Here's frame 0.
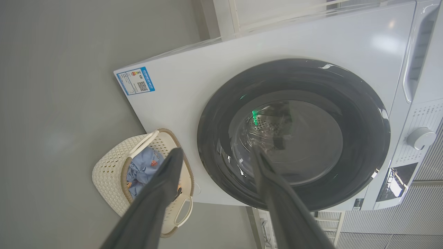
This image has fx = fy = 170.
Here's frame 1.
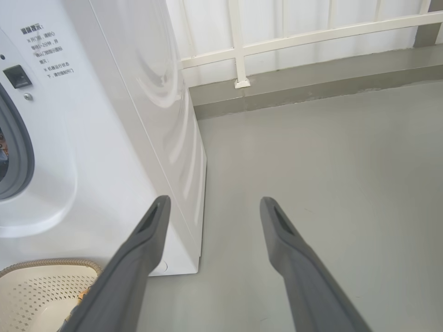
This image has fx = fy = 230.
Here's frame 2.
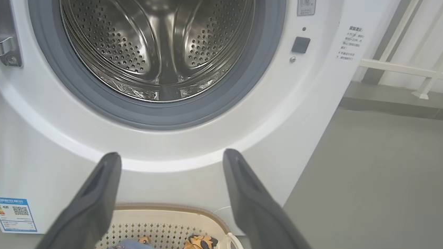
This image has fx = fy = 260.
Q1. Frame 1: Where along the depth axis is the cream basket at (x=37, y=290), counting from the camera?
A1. I'd say 457 millimetres.

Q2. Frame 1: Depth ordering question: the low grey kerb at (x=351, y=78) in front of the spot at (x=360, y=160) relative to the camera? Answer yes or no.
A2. no

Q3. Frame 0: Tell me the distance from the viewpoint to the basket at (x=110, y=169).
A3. I'd say 383 millimetres.

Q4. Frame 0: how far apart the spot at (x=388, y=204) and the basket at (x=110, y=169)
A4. I'd say 783 millimetres.

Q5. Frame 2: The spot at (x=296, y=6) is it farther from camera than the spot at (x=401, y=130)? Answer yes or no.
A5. no

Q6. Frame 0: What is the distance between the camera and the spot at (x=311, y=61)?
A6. Looks like 318 millimetres.

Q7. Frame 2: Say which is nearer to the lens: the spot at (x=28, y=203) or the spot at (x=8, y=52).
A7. The spot at (x=8, y=52) is in front.

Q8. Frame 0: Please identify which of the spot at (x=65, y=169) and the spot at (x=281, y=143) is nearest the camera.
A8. the spot at (x=65, y=169)

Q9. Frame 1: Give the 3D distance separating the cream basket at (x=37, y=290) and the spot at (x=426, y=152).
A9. It's about 1038 millimetres.

